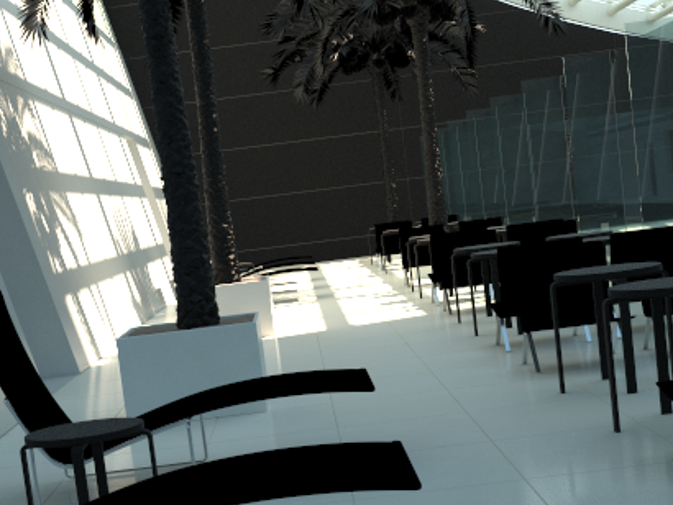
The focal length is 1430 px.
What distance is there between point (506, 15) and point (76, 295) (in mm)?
21510

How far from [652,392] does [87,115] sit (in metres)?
15.9

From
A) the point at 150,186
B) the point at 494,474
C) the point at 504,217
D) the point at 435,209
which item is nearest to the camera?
the point at 494,474

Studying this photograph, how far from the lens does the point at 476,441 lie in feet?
26.0

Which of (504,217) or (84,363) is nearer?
(84,363)

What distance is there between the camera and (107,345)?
661 inches

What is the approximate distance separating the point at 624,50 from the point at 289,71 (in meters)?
20.6

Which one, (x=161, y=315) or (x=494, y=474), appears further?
(x=161, y=315)

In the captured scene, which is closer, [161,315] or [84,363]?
[84,363]

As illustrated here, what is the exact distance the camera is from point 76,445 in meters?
6.30

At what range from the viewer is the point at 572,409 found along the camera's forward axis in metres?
8.66

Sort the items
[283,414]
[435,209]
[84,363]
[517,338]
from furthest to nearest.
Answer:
[435,209] > [84,363] > [517,338] > [283,414]

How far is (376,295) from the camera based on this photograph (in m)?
20.7

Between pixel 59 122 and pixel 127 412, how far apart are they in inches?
407

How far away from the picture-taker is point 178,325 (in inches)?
419

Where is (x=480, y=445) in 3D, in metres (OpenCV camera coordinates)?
(0.79, 1.06, 7.80)

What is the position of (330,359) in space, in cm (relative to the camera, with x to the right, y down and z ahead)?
(-5, 99, 1299)

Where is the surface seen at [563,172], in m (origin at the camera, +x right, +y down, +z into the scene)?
(2.91, -0.99, 18.64)

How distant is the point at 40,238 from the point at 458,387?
633 cm

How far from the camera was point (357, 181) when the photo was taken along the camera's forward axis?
3530cm

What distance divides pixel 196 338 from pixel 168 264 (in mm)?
17743

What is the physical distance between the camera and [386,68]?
33625 mm

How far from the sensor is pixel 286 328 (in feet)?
55.6
